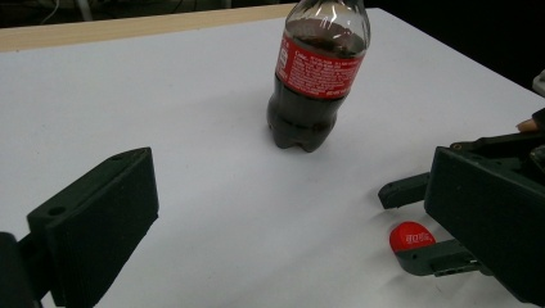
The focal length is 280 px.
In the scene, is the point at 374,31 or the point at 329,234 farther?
the point at 374,31

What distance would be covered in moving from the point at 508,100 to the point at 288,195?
37.7 centimetres

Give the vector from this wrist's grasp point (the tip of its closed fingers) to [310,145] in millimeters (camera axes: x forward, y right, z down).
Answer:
(135, 23, -10)

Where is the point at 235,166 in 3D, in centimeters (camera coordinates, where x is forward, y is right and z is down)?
(23.2, -3.0, 1.0)

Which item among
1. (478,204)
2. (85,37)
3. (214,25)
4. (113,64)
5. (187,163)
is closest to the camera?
(478,204)

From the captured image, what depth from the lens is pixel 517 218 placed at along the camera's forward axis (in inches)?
2.62

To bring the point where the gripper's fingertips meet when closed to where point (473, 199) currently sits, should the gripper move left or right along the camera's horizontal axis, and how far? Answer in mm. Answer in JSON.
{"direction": "right", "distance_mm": 47}

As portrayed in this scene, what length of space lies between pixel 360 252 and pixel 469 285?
0.08 meters

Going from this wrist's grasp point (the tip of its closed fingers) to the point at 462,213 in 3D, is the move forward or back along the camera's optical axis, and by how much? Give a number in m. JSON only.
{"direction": "back", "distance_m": 0.030}

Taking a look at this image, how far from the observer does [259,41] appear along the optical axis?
0.38 meters

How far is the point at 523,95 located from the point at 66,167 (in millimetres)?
569

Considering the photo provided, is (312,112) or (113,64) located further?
(113,64)

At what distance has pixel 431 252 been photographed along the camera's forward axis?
17.2cm

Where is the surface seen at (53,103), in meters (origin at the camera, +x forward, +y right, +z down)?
(0.245, -0.194, -0.045)

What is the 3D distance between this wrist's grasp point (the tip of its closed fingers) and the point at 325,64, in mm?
103

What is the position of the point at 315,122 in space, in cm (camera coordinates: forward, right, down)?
(22.7, 3.5, -2.6)

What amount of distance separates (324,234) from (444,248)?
0.07 m

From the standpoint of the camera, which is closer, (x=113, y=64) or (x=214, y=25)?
(x=113, y=64)

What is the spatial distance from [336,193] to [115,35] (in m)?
0.34

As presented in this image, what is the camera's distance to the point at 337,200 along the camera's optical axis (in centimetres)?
22.6

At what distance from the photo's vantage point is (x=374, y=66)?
388mm

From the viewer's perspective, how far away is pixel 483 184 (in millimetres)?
75

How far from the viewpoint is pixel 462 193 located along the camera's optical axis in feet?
0.27

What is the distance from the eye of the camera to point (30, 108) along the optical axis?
9.32 inches

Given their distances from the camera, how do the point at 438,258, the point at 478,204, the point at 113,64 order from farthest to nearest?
the point at 113,64, the point at 438,258, the point at 478,204

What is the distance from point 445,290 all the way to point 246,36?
0.36 m

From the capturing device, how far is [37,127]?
224mm
